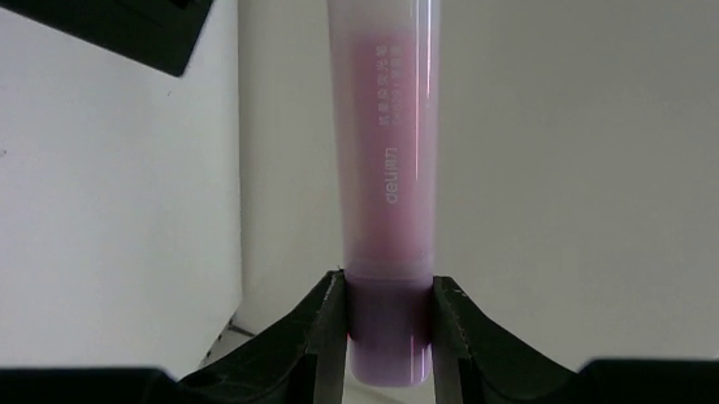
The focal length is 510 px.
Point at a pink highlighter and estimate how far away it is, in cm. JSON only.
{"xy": [389, 133], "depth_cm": 11.4}
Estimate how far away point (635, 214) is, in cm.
40.8
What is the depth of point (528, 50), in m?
0.35
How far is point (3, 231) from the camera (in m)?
0.27
